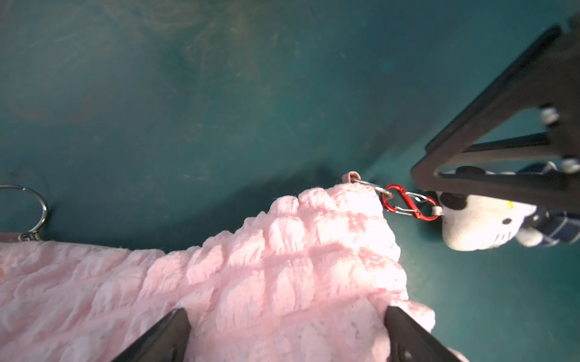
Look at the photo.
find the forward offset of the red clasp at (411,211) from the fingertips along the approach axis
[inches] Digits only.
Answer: 3.6
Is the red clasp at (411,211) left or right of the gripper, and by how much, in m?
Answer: right by 0.112
